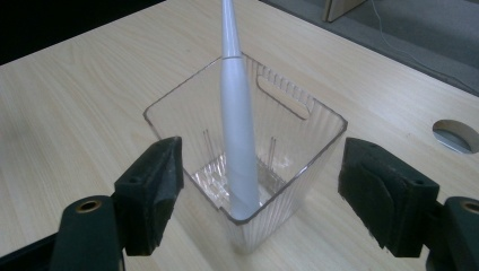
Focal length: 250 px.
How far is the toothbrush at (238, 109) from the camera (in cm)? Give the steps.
Actual size ≈ 2.2 cm
Edge pixels: (222, 111), (251, 108)
Apparent size = √((251 − 222)² + (111 − 108)²) = 29 px
Depth = focal length × actual size / apparent size = 250 × 2.2 / 29 = 19.0 cm
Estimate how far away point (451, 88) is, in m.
0.32
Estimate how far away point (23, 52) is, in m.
0.45
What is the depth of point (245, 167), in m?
0.18
